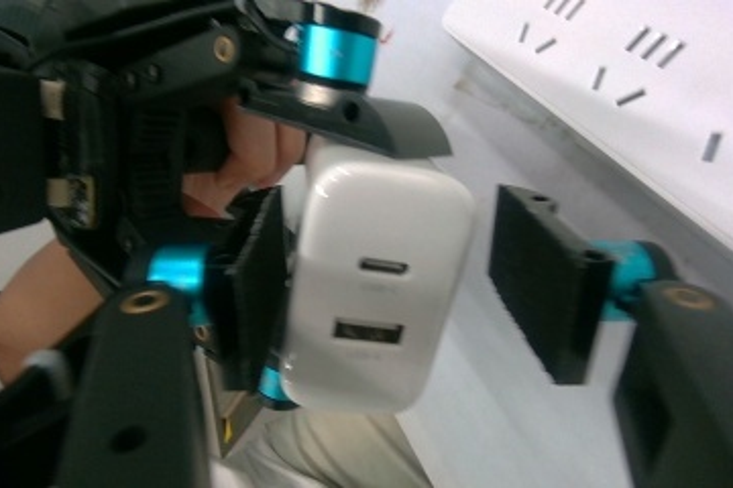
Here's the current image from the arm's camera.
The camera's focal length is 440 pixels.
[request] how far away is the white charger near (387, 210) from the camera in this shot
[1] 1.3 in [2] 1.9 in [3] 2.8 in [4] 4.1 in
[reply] [3]
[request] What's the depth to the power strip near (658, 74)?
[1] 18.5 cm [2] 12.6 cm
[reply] [2]
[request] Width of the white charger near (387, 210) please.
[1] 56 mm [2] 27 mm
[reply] [2]
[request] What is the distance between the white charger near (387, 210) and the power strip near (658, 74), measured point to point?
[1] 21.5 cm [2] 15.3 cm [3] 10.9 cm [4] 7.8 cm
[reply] [3]
